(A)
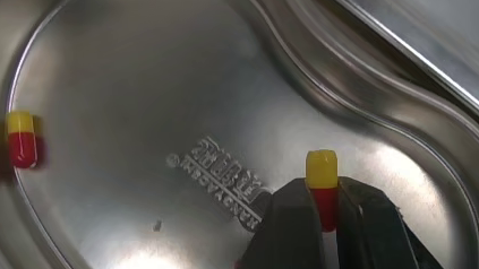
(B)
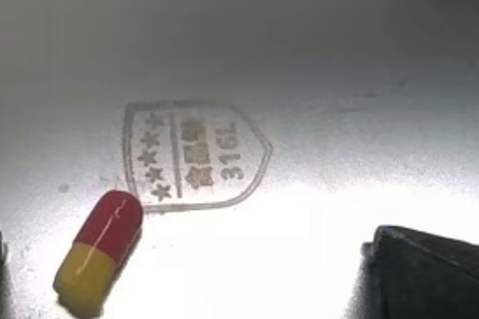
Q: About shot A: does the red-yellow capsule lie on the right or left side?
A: Left
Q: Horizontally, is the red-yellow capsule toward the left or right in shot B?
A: Left
